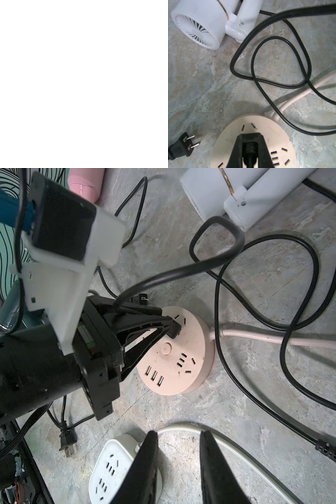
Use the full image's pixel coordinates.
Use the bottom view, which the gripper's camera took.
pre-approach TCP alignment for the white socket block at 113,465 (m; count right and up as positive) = (-0.084, -0.176)
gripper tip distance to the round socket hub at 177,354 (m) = 0.142
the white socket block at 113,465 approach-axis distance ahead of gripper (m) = 0.093
